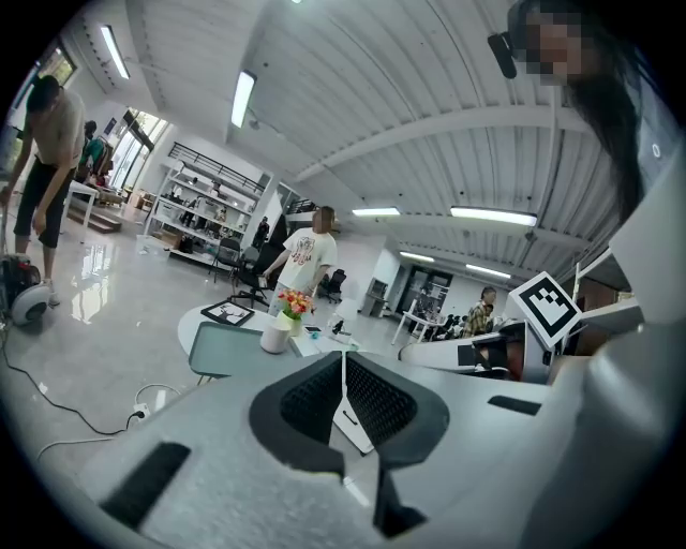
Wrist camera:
Q1. The cup @ (276, 335) vs pixel (367, 401), which is nearer the lens?
A1. Pixel (367, 401)

Q2. Give me the direct distance from pixel (256, 142) to the cup @ (276, 335). Give it in feet.
A2. 12.9 feet

Q3. distance camera pixel (369, 293)
Give it in feet.
A3. 17.0 feet

Q4. Can you estimate how far pixel (406, 400) is from pixel (377, 340)? Give it in feet.
A4. 11.4 feet

Q5. how far away is pixel (377, 340) from the camera in this shot
Give it in feet.
A5. 10.5 feet

Q6. Estimate depth: pixel (406, 400). Give it in feet.
A6. 0.2 feet

